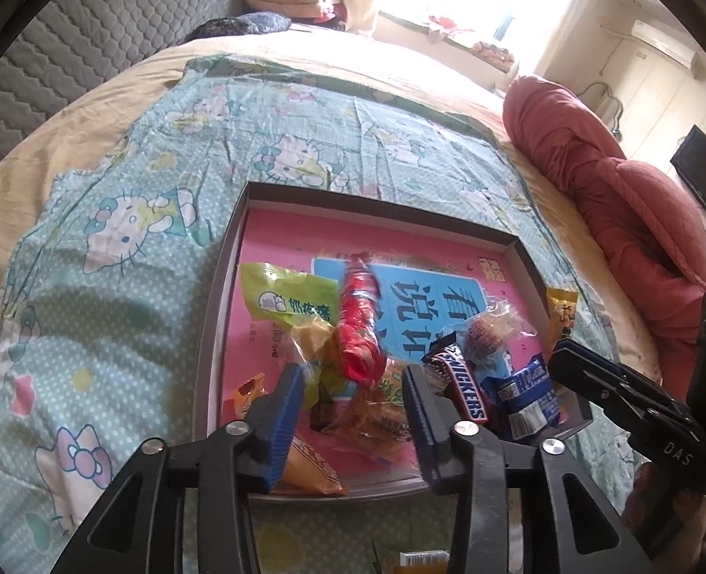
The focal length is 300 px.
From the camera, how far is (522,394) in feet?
0.59

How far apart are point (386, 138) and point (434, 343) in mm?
341

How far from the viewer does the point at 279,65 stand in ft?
1.51

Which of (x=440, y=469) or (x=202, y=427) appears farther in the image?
(x=202, y=427)

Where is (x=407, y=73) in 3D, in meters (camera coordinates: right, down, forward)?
(0.179, -0.712, 0.785)

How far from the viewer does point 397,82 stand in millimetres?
660

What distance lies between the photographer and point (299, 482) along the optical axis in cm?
11.4

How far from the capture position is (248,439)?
0.226 ft

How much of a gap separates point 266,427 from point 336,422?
0.08 m

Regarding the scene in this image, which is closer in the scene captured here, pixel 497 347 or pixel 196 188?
pixel 497 347

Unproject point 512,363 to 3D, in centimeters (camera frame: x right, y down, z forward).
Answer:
(14.2, 6.7, 23.0)

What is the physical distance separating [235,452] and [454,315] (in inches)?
8.45

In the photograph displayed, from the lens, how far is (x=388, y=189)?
12.96 inches

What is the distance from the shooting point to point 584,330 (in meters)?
0.31

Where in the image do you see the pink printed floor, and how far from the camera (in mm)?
(285, 237), 236 mm

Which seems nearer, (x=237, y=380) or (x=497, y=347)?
(x=237, y=380)

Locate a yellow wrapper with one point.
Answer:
(422, 562)

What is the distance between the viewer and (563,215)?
524mm

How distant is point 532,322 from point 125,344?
0.36 meters
